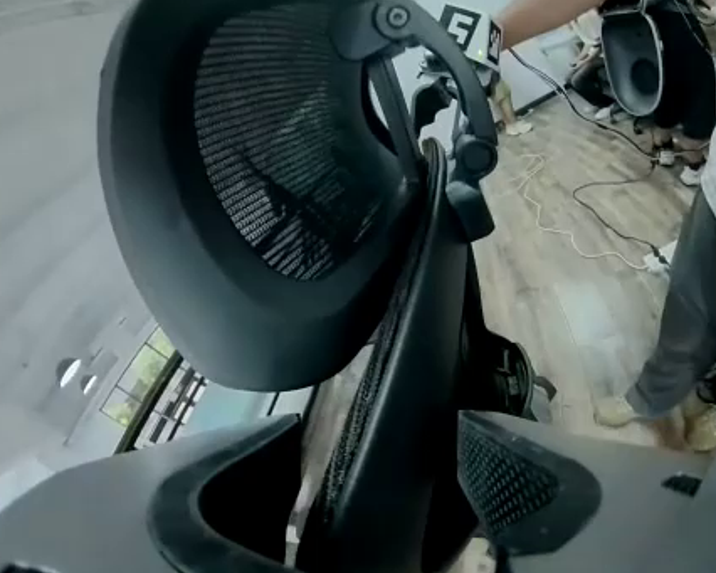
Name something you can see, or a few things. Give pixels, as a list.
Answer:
- oval mesh headrest [246,153]
- backrest [404,355]

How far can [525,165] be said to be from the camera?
2208 millimetres

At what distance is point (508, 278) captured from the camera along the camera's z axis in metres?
1.47

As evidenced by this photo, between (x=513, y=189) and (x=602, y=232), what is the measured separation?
115.0 cm

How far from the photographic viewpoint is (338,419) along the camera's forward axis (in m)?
1.69

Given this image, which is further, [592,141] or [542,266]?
[592,141]

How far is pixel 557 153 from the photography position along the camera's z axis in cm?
193.9

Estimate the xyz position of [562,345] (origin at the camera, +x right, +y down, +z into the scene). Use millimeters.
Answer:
(948, 273, 957)

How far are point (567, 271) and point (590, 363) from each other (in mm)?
590

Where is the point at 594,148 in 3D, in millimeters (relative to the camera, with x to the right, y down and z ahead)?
(2101, -1282, 1587)

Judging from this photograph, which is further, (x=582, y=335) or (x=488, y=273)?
(x=488, y=273)

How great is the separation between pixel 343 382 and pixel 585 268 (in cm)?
184.0

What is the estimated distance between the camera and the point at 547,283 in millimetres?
1228

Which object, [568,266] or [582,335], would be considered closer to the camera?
[582,335]

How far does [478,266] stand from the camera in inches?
69.11

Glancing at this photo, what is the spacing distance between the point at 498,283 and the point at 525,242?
38.6cm

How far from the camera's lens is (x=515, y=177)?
86.71 inches

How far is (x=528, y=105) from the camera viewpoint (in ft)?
10.11
